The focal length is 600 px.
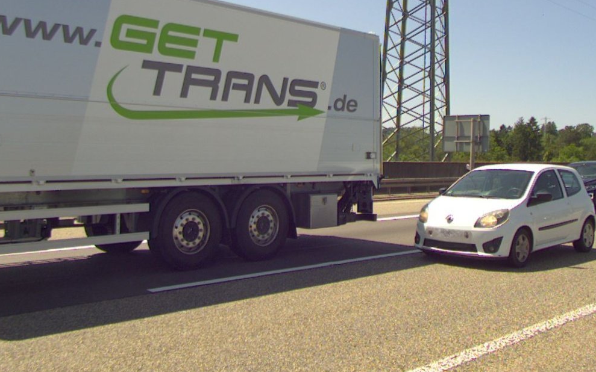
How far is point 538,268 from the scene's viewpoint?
8.67m

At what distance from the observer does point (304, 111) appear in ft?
30.8

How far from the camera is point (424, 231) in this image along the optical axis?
367 inches

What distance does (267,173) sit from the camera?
29.2 ft

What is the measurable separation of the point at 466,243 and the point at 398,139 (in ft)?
186

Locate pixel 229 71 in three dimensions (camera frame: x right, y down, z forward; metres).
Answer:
(-0.97, -1.56, 8.35)

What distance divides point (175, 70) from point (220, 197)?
2.10 meters

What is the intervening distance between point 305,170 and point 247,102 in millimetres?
1546

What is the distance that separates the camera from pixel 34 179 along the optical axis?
257 inches

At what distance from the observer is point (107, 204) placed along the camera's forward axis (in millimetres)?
7906

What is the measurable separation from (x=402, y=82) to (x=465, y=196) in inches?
2475

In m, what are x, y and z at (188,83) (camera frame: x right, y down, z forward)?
(-1.46, -1.32, 7.89)

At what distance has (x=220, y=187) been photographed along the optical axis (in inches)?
357

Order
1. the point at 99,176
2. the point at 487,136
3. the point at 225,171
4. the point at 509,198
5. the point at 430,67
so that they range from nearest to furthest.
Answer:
the point at 99,176 < the point at 225,171 < the point at 509,198 < the point at 487,136 < the point at 430,67

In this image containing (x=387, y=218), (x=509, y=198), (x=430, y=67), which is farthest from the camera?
(x=430, y=67)

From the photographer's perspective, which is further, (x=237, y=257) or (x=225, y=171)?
(x=237, y=257)

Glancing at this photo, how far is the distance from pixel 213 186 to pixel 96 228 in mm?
2064

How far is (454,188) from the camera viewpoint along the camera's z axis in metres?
10.1

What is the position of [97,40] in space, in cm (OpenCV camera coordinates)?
(-240, -167, 698)

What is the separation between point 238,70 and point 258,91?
1.50 ft

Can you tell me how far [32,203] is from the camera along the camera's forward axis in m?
6.99

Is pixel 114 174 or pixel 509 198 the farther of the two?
pixel 509 198

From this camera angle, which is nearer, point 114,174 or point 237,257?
point 114,174
